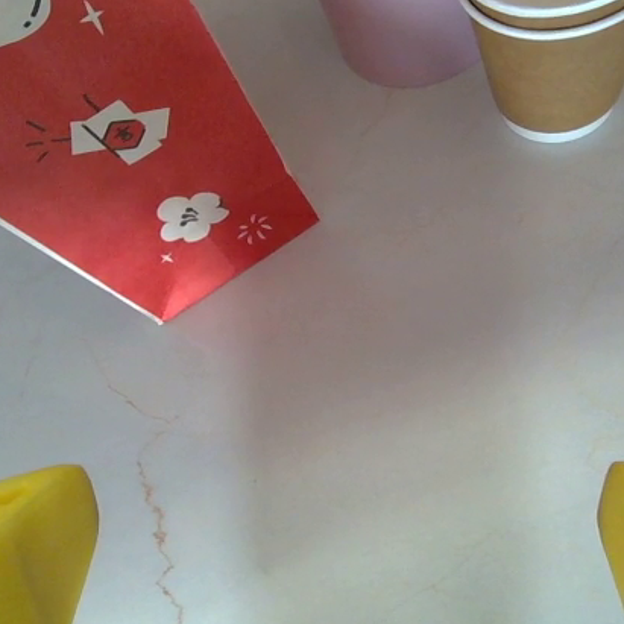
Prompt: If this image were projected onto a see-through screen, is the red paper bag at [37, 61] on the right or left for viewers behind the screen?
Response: right

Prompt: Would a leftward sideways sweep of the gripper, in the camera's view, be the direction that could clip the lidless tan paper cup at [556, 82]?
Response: no

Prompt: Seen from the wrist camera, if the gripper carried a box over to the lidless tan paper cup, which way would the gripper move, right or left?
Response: right

